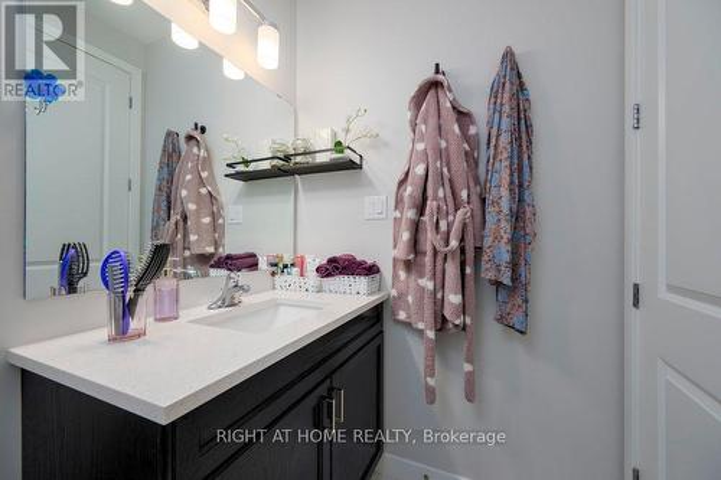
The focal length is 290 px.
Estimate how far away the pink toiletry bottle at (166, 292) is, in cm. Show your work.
Edges: (167, 263), (167, 321)
Real size ≈ 19.0 cm
Size in the image = 321 - 263 = 58 px
Depth = focal length × real size / size in the image = 290 × 19.0 / 58 = 95.0 cm
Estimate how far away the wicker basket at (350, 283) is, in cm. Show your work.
Edges: (320, 288), (381, 284)
Real size ≈ 28.5 cm
Size in the image = √((381 - 320)² + (288 - 284)²) = 61 px
Depth = focal length × real size / size in the image = 290 × 28.5 / 61 = 135.5 cm
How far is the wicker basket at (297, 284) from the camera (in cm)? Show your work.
Edges: (273, 282), (320, 285)
Real size ≈ 24.4 cm
Size in the image = √((320 - 273)² + (285 - 282)²) = 47 px
Depth = focal length × real size / size in the image = 290 × 24.4 / 47 = 150.6 cm
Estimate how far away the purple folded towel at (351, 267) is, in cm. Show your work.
Edges: (315, 269), (379, 266)
Real size ≈ 30.6 cm
Size in the image = √((379 - 315)² + (269 - 266)²) = 64 px
Depth = focal length × real size / size in the image = 290 × 30.6 / 64 = 138.7 cm
